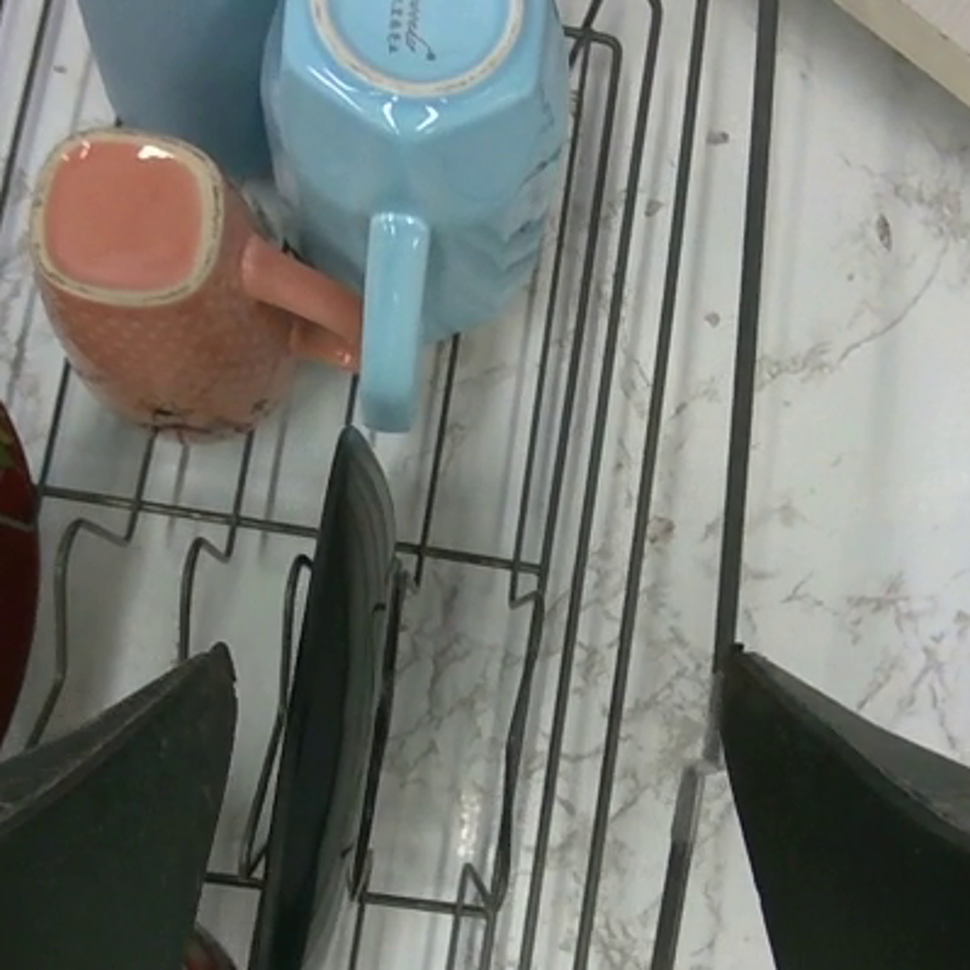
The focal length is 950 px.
Prompt: To centre the salmon-pink mug at (154, 278) in a zoomed-in view, which direction should the image itself be dragged, left or right?
Response: right

Prompt: Which way should the wrist camera pan, left or right, to bring the dish rack at (650, 446) to the middle of the image?
Response: right

Prompt: Between the salmon-pink mug at (154, 278) and the light-blue cup at (421, 105), which would min() with key set to pixel x return, the salmon-pink mug at (154, 278) or the light-blue cup at (421, 105)?
Response: the salmon-pink mug

